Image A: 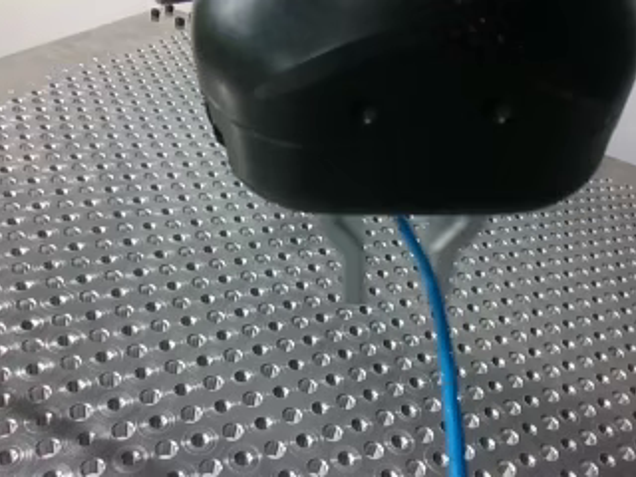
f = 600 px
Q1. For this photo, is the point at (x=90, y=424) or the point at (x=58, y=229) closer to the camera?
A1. The point at (x=90, y=424)

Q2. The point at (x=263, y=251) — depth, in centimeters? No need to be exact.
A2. Approximately 38 cm

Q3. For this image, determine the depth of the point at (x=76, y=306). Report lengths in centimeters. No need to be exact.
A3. Approximately 31 cm

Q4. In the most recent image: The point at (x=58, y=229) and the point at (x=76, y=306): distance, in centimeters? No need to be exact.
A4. Approximately 7 cm

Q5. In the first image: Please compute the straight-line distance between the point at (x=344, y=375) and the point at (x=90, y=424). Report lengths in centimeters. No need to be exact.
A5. Approximately 12 cm

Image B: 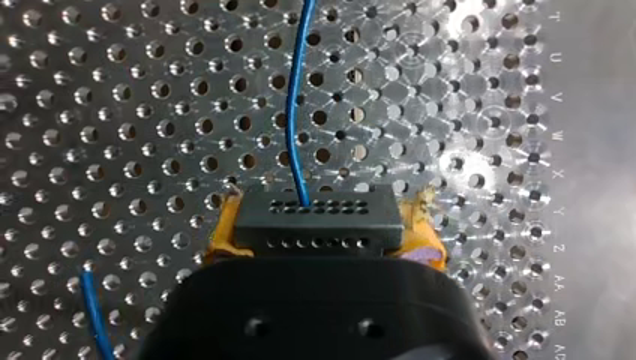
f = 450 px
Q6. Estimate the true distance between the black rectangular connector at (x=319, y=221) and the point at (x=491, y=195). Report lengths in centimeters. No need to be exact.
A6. Approximately 16 cm

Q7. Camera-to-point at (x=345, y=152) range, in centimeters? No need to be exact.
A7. Approximately 24 cm

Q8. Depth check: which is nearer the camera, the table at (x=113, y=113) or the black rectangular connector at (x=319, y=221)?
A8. The black rectangular connector

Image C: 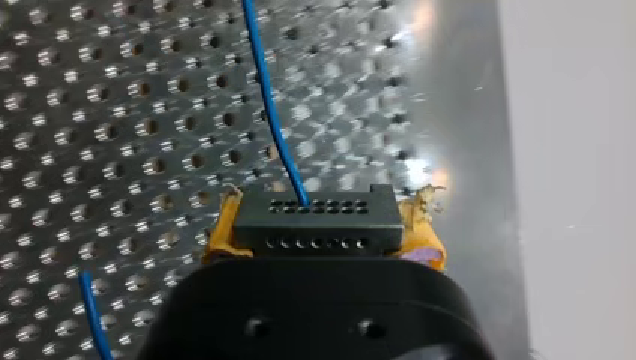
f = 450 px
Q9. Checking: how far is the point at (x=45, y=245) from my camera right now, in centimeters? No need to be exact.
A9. Approximately 23 cm

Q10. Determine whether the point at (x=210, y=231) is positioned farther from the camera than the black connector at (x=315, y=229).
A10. Yes

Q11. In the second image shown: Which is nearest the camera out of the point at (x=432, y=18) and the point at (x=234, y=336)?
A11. The point at (x=234, y=336)

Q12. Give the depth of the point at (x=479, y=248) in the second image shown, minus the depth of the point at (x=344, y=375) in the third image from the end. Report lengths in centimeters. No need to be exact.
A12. -6 cm

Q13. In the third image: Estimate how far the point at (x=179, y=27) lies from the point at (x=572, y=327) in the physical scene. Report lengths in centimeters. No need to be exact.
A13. Approximately 28 cm

